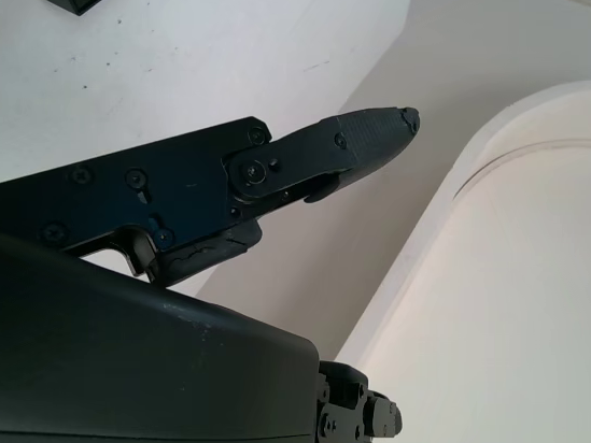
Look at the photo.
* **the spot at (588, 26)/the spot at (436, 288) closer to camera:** spot at (436, 288)
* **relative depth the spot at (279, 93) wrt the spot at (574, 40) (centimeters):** -52.7
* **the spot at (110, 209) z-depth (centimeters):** 7.5
